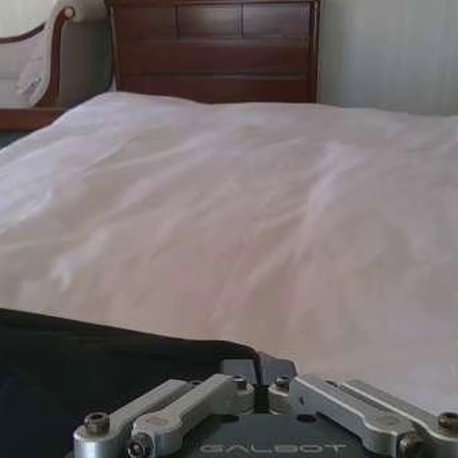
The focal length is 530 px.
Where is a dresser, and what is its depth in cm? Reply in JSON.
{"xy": [210, 46], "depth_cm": 278.1}
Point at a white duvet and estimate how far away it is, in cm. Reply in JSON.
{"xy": [414, 256], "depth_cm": 60.3}
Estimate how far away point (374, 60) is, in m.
3.094
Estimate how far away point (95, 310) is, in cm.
52.7
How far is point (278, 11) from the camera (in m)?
2.653
